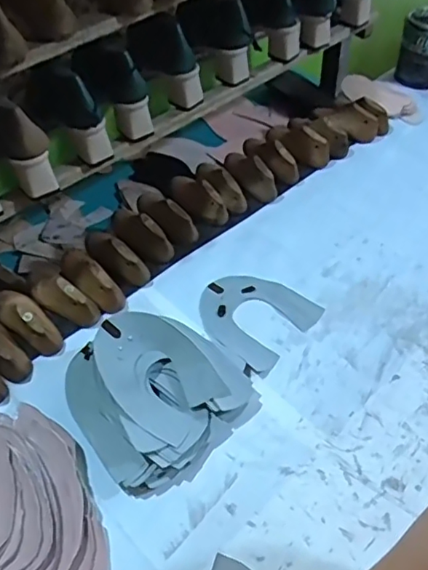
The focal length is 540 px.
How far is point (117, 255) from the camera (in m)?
0.805
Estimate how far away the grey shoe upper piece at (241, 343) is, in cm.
79.1
